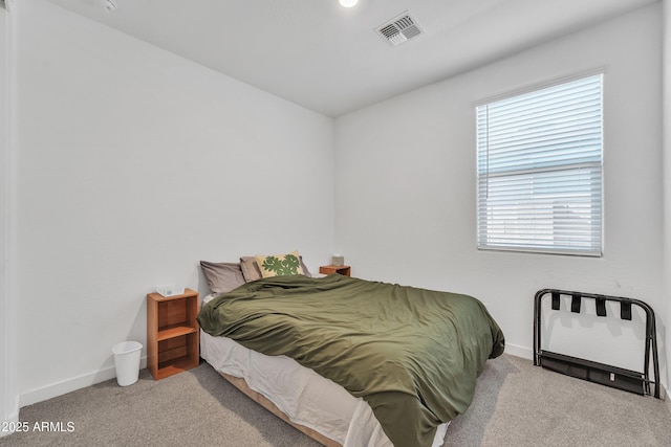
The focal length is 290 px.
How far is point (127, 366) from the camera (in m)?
2.227
